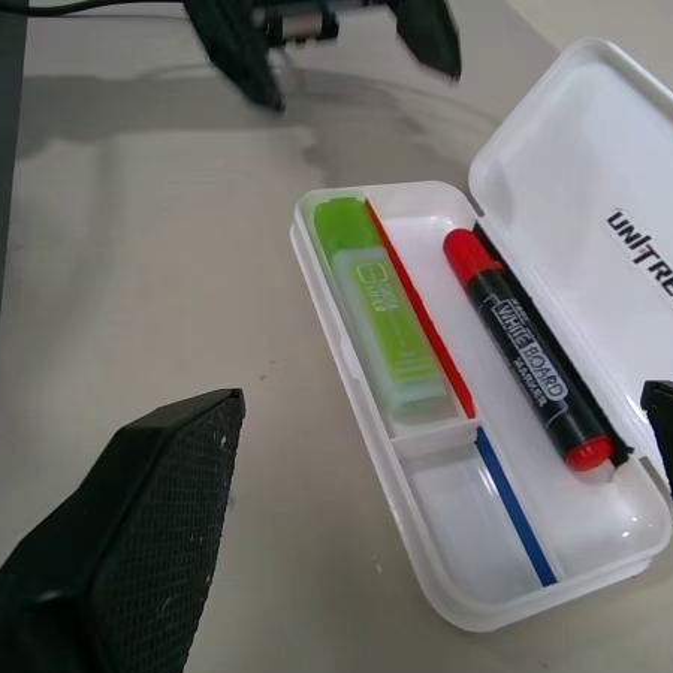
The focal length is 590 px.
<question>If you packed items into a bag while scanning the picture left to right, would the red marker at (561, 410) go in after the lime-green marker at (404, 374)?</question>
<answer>yes</answer>
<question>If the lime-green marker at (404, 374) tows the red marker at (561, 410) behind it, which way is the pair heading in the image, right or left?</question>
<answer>left</answer>
